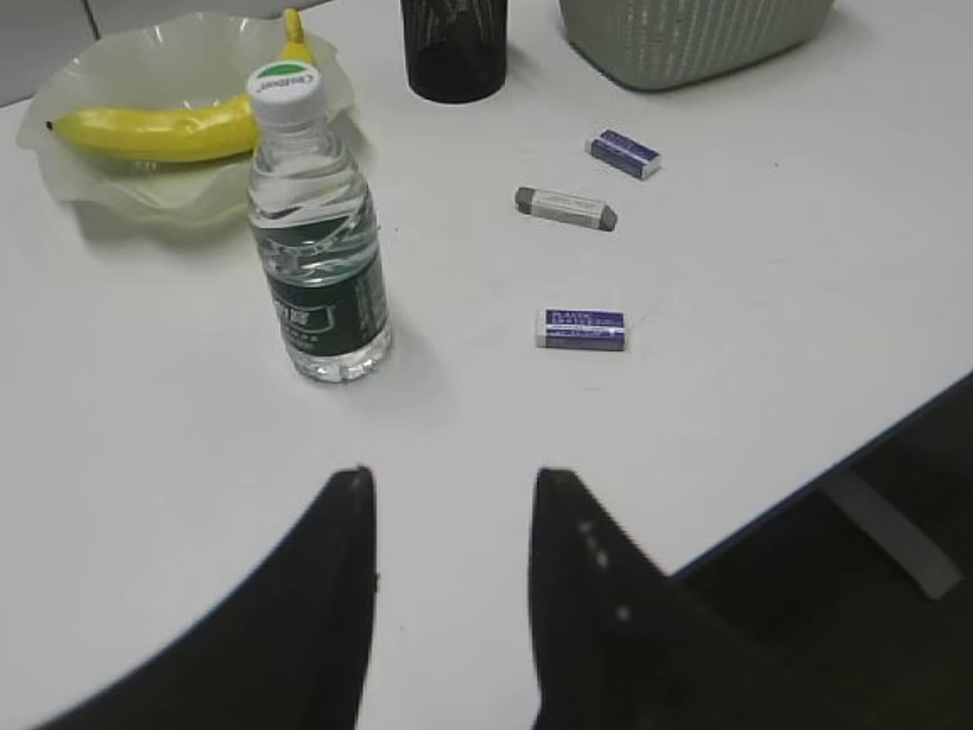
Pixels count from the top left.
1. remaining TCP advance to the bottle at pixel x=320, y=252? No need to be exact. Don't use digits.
twenty-five centimetres
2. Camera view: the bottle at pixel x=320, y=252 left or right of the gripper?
left
